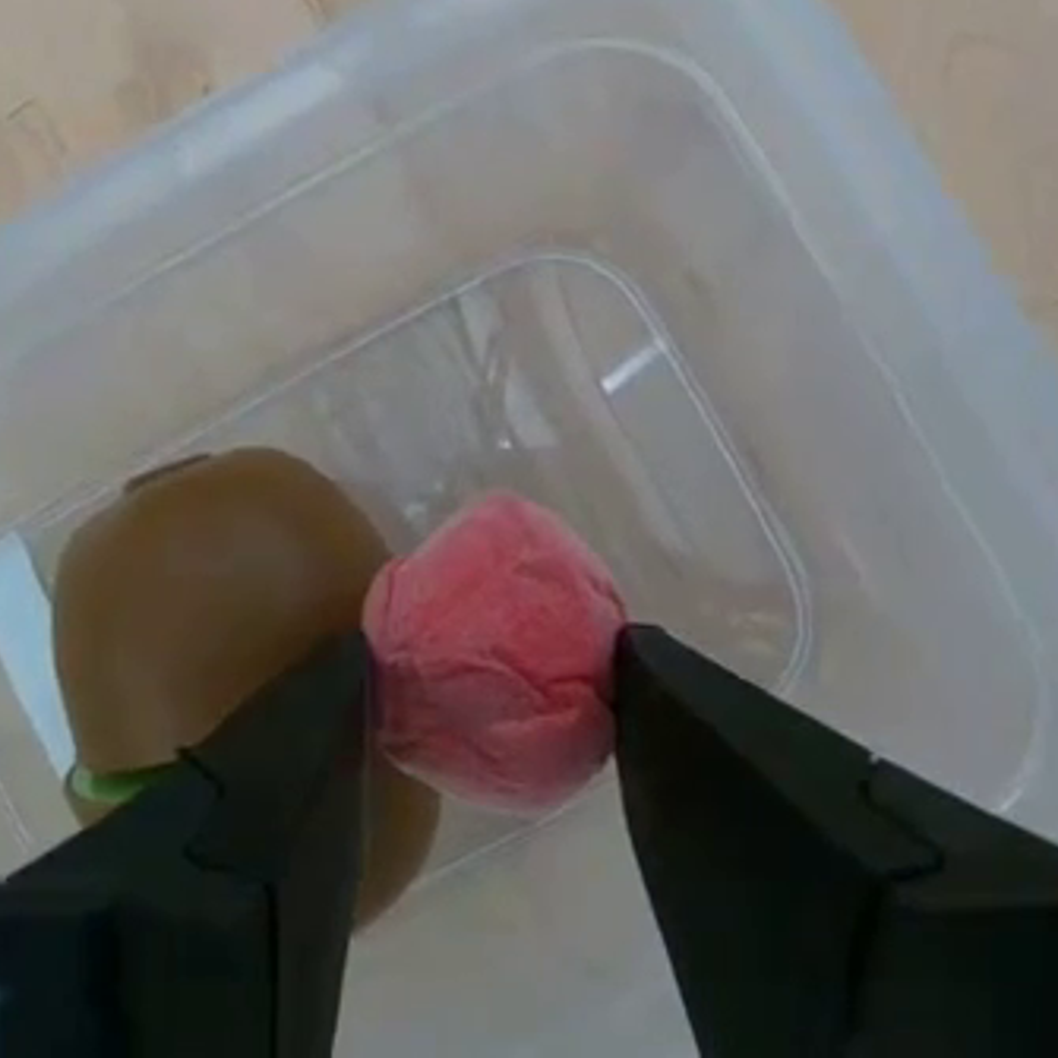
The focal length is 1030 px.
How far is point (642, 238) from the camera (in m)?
0.16
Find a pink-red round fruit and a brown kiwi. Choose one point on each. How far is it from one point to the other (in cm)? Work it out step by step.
Pink-red round fruit: at (500, 649), depth ~ 9.7 cm
Brown kiwi: at (203, 607), depth ~ 11.7 cm
Difference in the image plane ~ 3.2 cm
Depth difference = 11.7 - 9.7 = 2.0 cm
Distance = sqrt(difference in the image plane**2 + depth difference**2) = sqrt(3.2**2 + 2.0**2) = 3.8 cm
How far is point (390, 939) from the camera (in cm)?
16.0
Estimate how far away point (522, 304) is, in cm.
16.0
